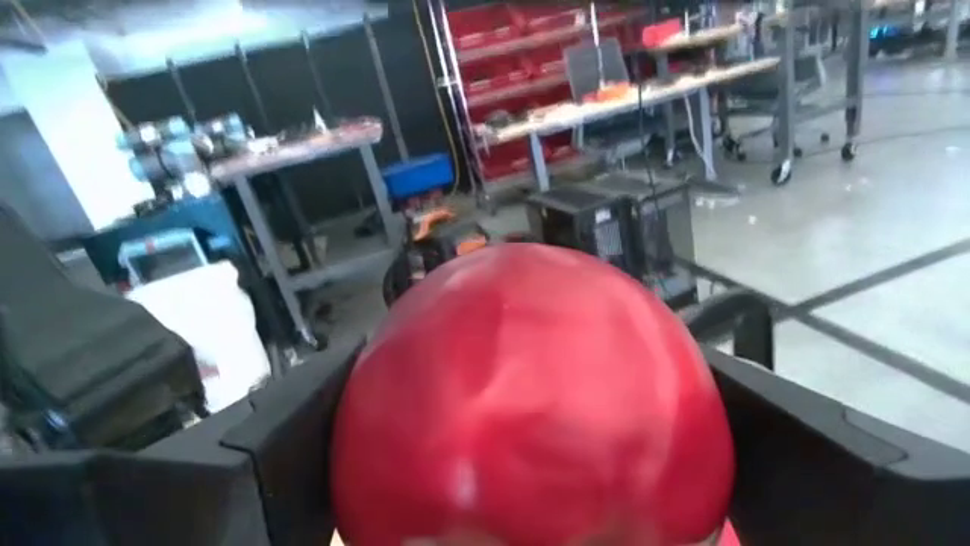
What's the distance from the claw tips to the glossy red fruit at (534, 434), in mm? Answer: 43 millimetres
